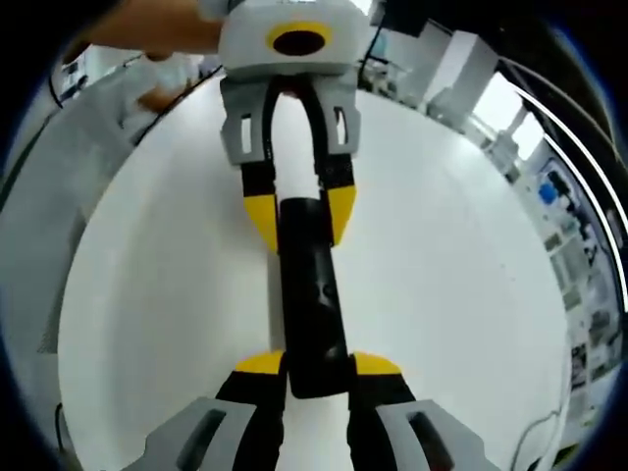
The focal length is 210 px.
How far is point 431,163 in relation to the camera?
35.2cm

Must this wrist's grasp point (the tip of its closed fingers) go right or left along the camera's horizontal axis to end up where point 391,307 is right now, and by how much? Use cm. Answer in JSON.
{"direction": "right", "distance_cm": 5.6}

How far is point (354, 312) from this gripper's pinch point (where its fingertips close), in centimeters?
4.1

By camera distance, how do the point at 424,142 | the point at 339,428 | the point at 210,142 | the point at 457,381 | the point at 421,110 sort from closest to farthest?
the point at 339,428
the point at 457,381
the point at 210,142
the point at 424,142
the point at 421,110

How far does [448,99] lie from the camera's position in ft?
4.724

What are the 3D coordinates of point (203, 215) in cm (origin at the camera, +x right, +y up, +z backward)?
(-10.8, 3.5, -17.8)

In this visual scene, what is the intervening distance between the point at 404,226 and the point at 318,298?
0.524 feet

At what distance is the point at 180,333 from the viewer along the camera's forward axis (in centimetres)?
12.2

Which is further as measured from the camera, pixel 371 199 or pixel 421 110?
pixel 421 110

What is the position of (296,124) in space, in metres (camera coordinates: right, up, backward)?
(-0.032, 0.216, -0.304)

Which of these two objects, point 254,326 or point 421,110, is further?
point 421,110

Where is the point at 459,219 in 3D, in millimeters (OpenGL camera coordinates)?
(232, 52, -273)

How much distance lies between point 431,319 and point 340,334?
0.385 feet

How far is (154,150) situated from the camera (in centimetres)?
21.1

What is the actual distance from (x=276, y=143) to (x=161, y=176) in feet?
0.529

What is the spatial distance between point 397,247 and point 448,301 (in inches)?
3.35

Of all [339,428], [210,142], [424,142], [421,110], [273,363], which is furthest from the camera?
[421,110]

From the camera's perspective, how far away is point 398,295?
179 millimetres

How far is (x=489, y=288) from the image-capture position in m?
0.215

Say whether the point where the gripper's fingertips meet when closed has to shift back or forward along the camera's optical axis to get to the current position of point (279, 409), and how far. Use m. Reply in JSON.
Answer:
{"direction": "back", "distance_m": 0.069}

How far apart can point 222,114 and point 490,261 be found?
1.715 ft

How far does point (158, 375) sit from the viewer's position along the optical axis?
100 mm

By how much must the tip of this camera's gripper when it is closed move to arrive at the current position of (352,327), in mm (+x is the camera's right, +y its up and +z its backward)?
(18, -5, -28)

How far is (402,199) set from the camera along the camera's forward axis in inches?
9.98

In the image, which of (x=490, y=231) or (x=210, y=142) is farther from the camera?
(x=490, y=231)

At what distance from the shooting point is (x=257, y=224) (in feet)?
0.443

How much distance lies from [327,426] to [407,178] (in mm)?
329
